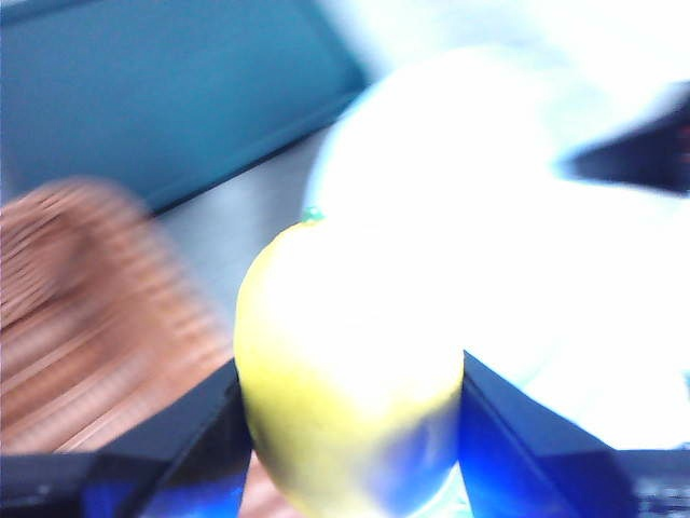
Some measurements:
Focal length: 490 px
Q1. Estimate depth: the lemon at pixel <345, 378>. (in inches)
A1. Estimated at 3.7 inches.

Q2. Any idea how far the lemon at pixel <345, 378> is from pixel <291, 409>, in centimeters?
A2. Straight line: 1.4 centimeters.

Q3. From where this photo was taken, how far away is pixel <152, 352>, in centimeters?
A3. The camera is 27.0 centimeters from pixel <152, 352>.

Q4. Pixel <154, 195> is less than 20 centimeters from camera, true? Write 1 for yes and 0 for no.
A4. 0

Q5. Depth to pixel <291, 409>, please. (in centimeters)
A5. Pixel <291, 409> sits about 9.9 centimeters away.

